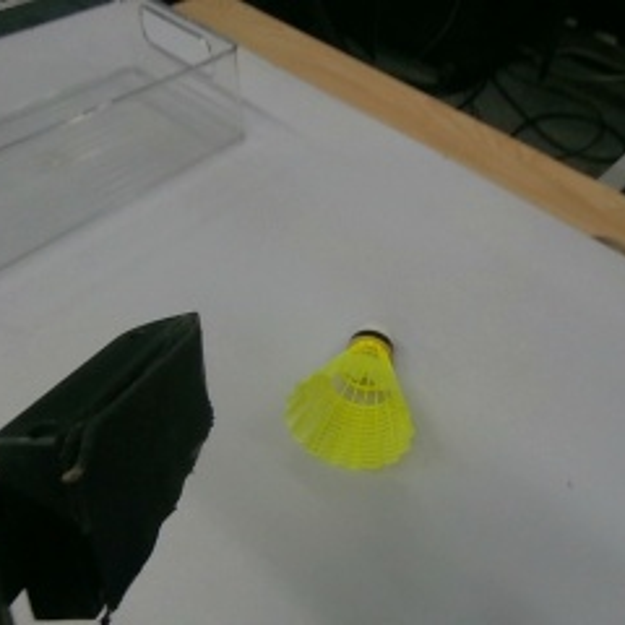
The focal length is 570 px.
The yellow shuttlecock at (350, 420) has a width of 0.057 m.
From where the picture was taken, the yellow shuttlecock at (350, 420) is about 0.302 m away.
